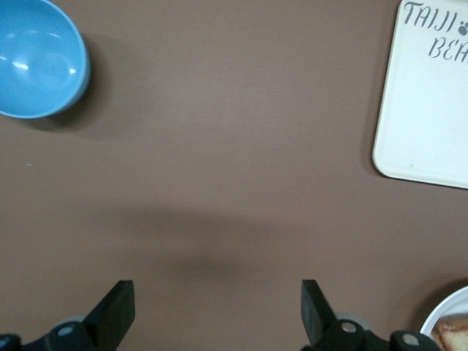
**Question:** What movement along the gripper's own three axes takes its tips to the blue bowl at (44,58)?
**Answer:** 226 millimeters left, 193 millimeters up, 199 millimeters forward

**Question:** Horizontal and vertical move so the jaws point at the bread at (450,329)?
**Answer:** 313 millimeters right, 170 millimeters down

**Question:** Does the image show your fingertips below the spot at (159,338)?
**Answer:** no

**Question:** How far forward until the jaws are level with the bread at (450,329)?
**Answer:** 220 millimeters

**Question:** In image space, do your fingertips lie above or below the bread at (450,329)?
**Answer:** above

